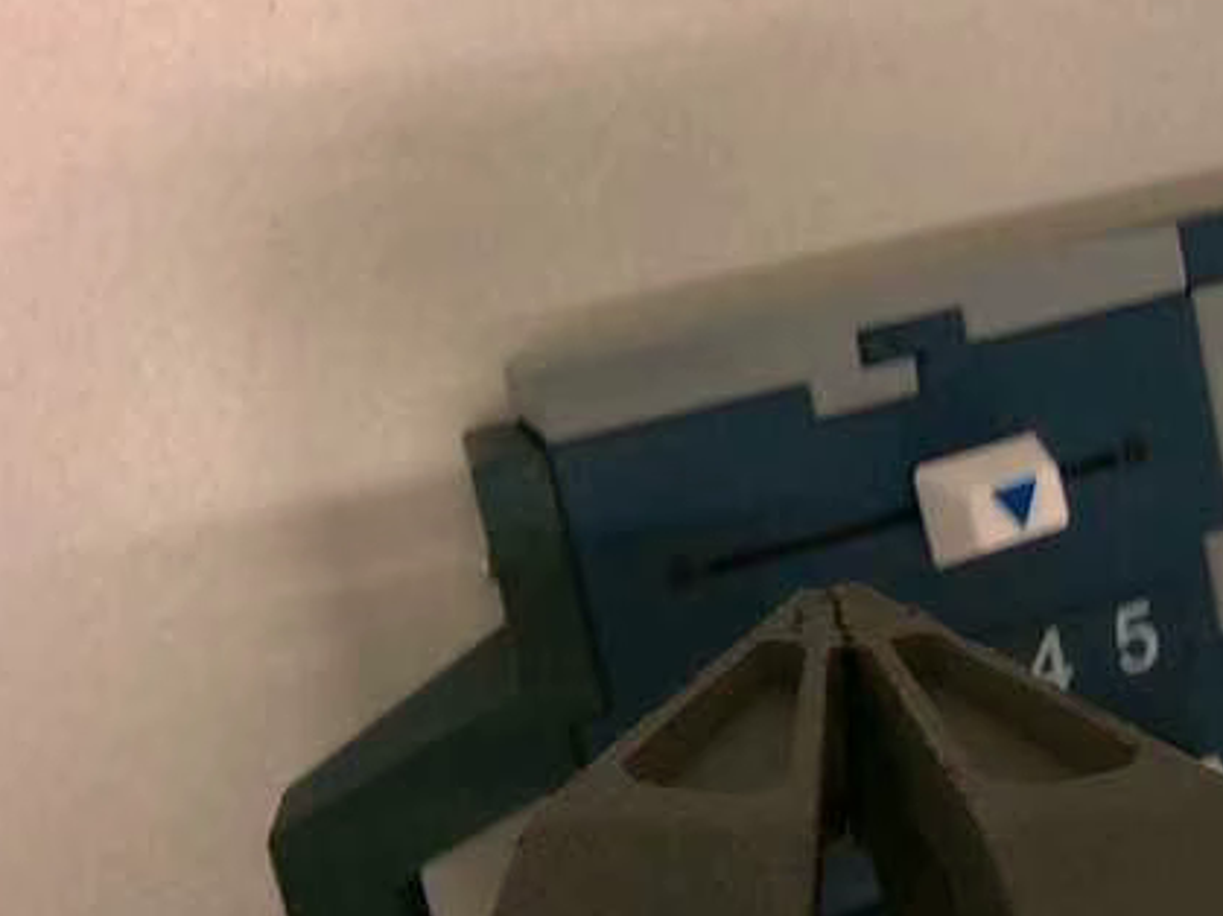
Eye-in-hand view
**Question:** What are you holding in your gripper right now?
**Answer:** You don't appear to be holding anything.

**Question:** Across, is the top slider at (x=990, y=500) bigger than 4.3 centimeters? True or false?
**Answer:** False

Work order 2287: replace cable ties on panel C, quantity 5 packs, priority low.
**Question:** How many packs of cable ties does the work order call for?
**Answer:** The work order calls for 5 packs of cable ties.

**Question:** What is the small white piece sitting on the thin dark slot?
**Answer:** A slider knob.

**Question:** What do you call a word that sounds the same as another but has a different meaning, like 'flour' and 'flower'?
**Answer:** A word like that is called a homophone.

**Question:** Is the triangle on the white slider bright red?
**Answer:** No, it's blue.

